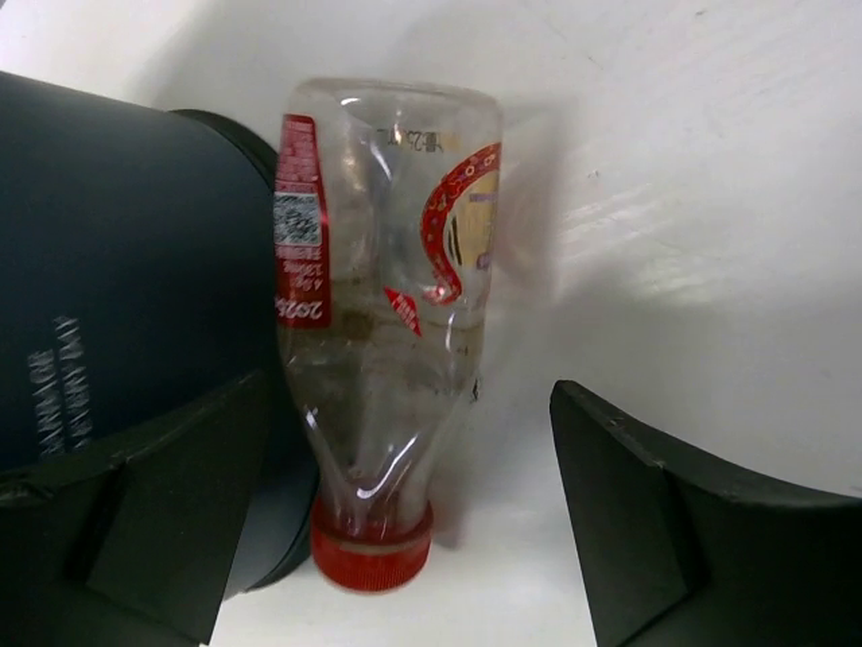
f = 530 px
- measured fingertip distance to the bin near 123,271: 8 cm.
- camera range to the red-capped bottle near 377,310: 14 cm.
